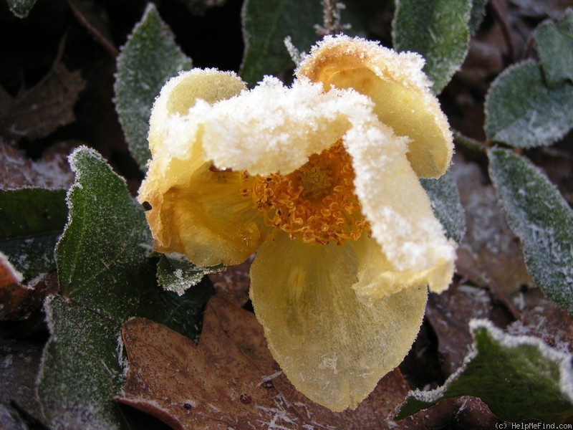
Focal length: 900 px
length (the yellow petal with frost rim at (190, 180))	1.2 inches.
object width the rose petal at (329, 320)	1.1 inches.
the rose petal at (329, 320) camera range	5.8 inches.
